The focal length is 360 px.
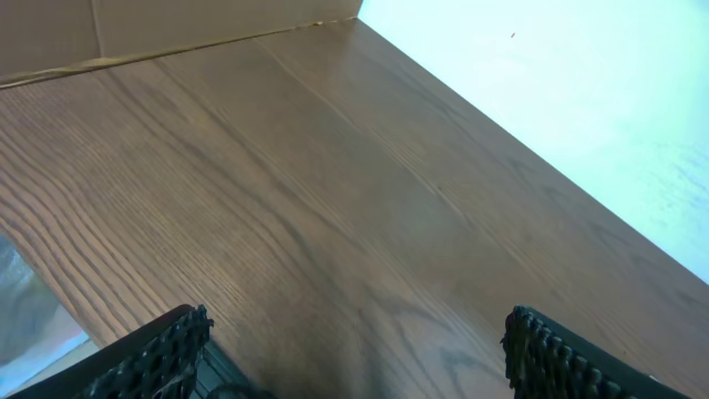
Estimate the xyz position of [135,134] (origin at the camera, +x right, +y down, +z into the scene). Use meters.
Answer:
(-0.281, -0.083, 0.453)

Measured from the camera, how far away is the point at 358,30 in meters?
0.865

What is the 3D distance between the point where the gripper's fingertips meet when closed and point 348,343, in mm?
314

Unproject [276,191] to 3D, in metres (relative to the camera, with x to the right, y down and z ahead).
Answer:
(-0.107, -0.011, 0.476)

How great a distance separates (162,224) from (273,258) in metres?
0.126

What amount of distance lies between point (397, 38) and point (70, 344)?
83.0 centimetres

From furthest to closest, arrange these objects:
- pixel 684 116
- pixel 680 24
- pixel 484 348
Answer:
1. pixel 684 116
2. pixel 680 24
3. pixel 484 348

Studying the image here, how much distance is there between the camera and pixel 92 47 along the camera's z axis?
48.2cm

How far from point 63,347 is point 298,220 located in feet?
0.839

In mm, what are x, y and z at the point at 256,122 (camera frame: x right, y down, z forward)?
(-152, -117, 544)

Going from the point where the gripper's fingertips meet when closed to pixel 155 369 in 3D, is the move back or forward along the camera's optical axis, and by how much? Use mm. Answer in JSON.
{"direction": "back", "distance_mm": 18}

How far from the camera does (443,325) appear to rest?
0.441m

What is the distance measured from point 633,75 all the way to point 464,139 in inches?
12.19

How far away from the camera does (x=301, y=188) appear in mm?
494

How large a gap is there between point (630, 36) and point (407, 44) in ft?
1.437

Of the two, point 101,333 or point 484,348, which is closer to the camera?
point 101,333

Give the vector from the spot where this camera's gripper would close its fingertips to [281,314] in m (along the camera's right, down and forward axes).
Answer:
(-0.079, 0.087, 0.284)

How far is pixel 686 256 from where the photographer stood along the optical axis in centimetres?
72.2

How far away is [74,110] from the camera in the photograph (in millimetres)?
443

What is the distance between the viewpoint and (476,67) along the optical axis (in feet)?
2.590

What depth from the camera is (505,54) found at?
745 millimetres

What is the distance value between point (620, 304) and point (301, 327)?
535 mm

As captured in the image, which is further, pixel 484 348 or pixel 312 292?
pixel 484 348

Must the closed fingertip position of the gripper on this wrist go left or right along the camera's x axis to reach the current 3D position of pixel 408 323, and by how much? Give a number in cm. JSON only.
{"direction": "right", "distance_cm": 6.1}

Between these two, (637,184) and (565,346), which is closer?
(565,346)

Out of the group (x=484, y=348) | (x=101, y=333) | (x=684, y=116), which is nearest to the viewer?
(x=101, y=333)

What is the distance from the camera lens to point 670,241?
72.6 centimetres
